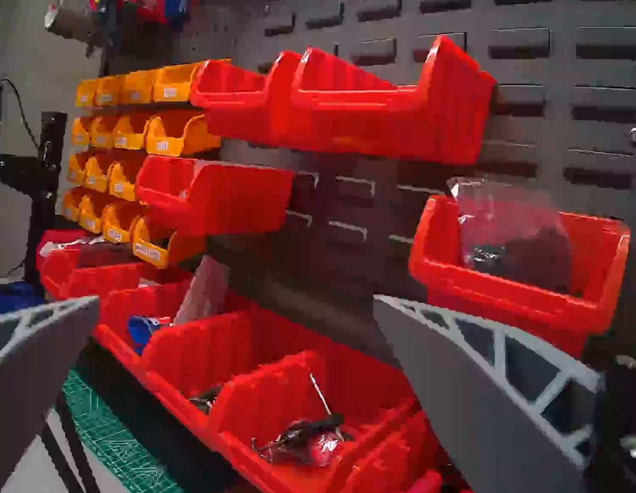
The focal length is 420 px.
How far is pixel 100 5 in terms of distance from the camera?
20.10 inches

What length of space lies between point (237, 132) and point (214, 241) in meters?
0.259

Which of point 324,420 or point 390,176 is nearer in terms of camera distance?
point 324,420

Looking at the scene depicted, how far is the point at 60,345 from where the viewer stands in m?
0.084

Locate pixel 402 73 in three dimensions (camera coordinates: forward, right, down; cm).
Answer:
(41.5, 9.1, -17.4)

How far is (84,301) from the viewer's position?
0.095 m

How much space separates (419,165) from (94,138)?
0.568 metres

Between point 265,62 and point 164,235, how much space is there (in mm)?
293

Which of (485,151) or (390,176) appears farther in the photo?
(390,176)

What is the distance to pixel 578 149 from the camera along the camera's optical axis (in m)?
0.331

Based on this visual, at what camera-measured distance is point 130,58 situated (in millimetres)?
746

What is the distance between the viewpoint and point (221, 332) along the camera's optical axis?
433 mm

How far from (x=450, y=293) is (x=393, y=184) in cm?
21.2

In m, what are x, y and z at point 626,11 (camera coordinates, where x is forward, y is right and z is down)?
(0.296, 0.256, -0.179)

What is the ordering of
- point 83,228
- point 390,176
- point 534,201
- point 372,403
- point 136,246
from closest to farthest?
1. point 534,201
2. point 372,403
3. point 390,176
4. point 136,246
5. point 83,228

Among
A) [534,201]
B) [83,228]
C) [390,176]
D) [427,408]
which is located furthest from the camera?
[83,228]

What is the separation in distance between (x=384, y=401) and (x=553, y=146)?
0.857 feet

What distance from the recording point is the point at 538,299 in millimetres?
210

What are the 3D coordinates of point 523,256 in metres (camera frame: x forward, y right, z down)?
(0.272, 0.130, 0.007)

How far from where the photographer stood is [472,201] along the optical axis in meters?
0.262

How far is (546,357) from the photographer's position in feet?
0.251

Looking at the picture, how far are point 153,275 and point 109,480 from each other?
27.7 cm

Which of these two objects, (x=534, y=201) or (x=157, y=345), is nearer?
(x=534, y=201)
